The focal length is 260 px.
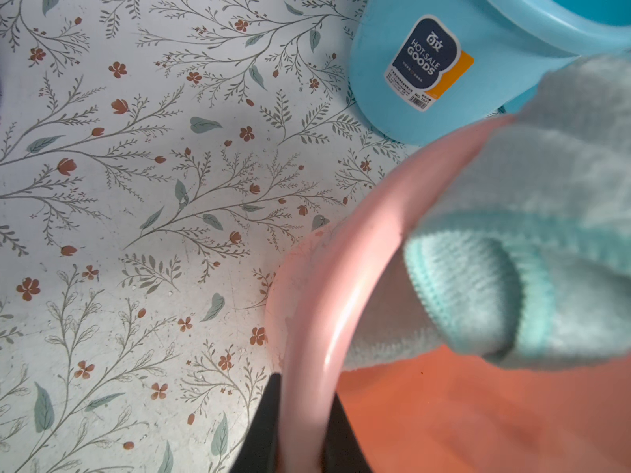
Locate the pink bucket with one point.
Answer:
[329, 311]

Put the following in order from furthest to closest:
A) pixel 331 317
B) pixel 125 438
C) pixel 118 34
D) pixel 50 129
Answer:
pixel 118 34, pixel 50 129, pixel 125 438, pixel 331 317

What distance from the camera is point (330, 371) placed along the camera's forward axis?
6.3 cm

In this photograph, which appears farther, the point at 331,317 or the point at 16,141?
the point at 16,141

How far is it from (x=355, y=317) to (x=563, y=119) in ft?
0.187

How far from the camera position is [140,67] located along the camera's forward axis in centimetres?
26.8

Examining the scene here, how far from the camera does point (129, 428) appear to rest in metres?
0.210

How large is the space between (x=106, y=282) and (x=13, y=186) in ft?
0.375

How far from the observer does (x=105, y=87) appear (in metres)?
0.254

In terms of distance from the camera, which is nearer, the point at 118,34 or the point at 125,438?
the point at 125,438

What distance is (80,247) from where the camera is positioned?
0.733 ft

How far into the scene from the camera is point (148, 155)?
254 mm

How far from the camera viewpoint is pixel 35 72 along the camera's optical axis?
23.8cm

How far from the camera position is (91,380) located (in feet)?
0.684

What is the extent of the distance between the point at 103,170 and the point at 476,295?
306mm

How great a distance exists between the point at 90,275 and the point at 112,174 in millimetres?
90

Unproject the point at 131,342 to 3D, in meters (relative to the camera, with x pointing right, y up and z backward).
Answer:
(-0.161, -0.087, -0.222)

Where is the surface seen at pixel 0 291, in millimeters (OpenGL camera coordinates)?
(-261, -43, -201)
